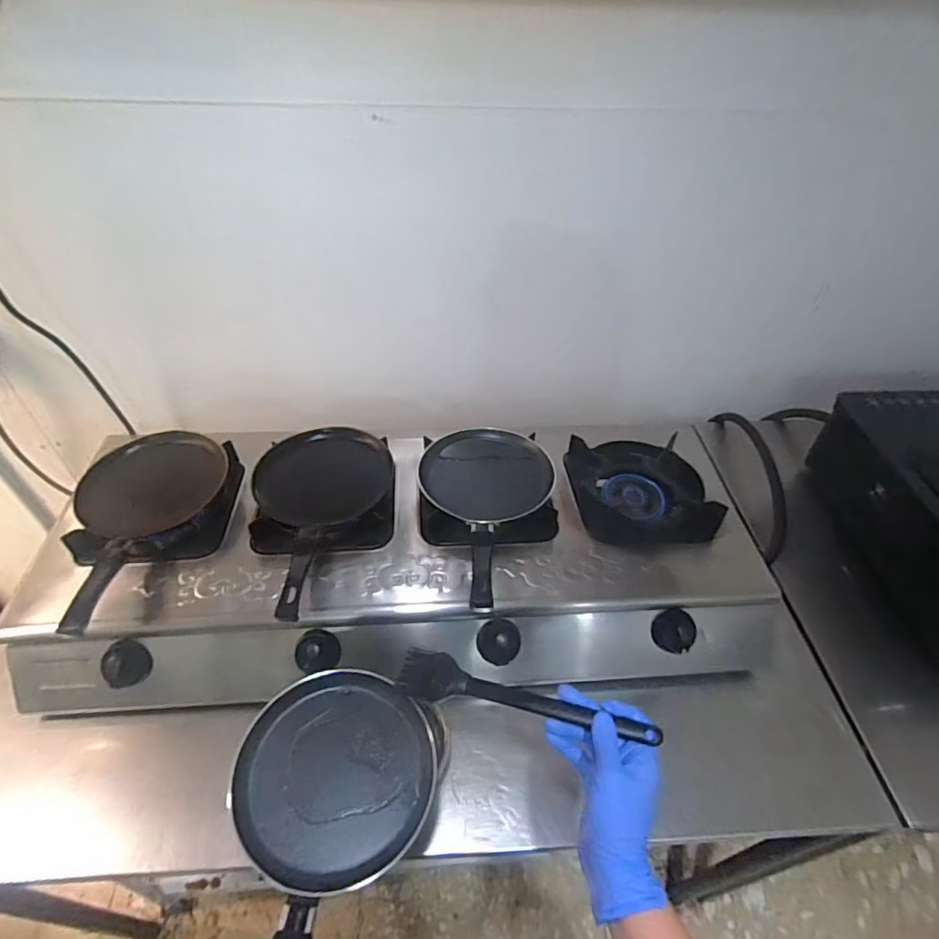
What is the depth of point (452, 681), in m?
0.502
